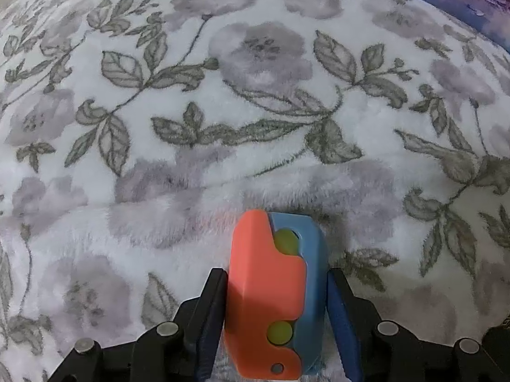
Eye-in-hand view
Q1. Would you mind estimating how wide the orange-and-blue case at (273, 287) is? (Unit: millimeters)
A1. about 40mm

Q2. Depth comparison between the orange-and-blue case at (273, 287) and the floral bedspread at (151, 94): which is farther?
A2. the floral bedspread

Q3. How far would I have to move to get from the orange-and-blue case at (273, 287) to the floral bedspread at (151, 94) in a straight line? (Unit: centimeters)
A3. about 13.4cm

